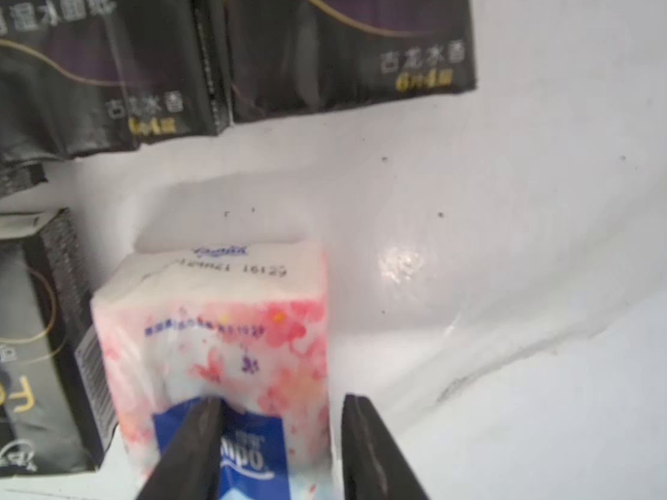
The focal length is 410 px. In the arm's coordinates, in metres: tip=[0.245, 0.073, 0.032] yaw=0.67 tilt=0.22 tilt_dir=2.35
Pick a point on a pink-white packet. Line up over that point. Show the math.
Pink-white packet: pixel (220, 322)
Going straight down, the gripper lands at: (286, 421)
Error right in the picture ≈ -0.013 m
Error up in the picture ≈ 0.027 m
Picture right, in the arm's axes = (cos(yaw), sin(yaw)) = (cos(0.67), sin(0.67)) = (0.784, 0.621)
Picture up, in the arm's axes = (-sin(yaw), cos(yaw)) = (-0.621, 0.784)
Move = error right × picture right + error up × picture up = -0.013 × (0.784, 0.621) + 0.027 × (-0.621, 0.784) = (-0.027, 0.013) m
Goal = tip + move = (0.245, 0.073) + (-0.027, 0.013) = (0.218, 0.086) m
Distance to move = √((-0.027)² + 0.013²) = 0.030 m
Lined up already (within 0.02 m)? 0.030 ≥ 0.02, so no
